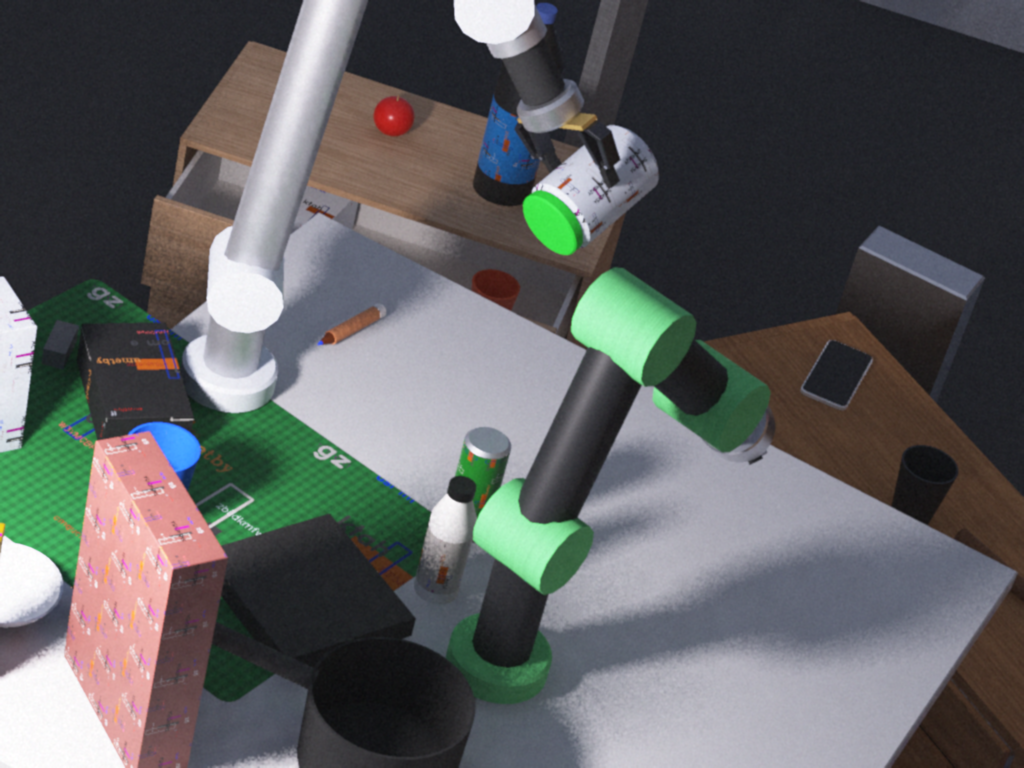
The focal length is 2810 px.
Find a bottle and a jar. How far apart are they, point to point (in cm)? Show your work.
Bottle: pixel (447, 543), depth ~ 302.4 cm
Jar: pixel (586, 195), depth ~ 309.1 cm
Offset across the image ~ 40.8 cm
Depth offset = 309.1 - 302.4 = 6.7 cm
Straight-line distance = sqrt(offset across the image**2 + depth offset**2) = sqrt(40.8**2 + 6.7**2) = 41.3 cm
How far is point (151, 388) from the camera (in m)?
3.17
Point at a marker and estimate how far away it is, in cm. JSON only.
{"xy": [353, 324], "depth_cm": 340.8}
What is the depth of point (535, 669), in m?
2.98
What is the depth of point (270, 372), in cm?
327.5
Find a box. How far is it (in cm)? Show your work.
Location: (310, 590)
Edge pixels: (237, 616), (376, 571)
Size in pixels = sqrt((376 - 237)**2 + (616 - 571)**2) = 146 px
True size ~ 16.6 cm
Distance = focal length * true size / size in pixels = 2810 * 16.6 / 146 = 319.5 cm
